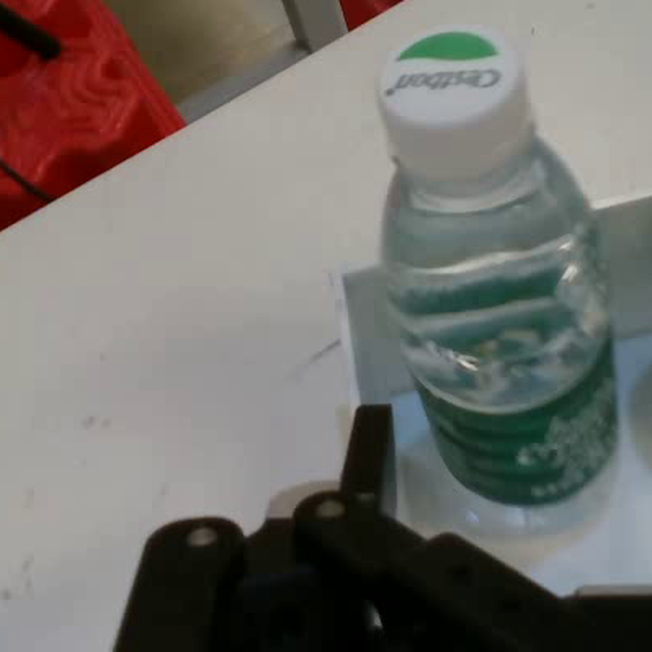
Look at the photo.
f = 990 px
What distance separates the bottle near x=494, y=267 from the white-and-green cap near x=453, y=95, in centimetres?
Around 4.8 centimetres

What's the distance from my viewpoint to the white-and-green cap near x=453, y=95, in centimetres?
Around 20.7 centimetres

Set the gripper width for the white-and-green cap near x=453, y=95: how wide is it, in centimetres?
Around 3.0 centimetres

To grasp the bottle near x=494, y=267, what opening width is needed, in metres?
Around 0.055 metres

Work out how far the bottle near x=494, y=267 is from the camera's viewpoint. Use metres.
Around 0.236 metres

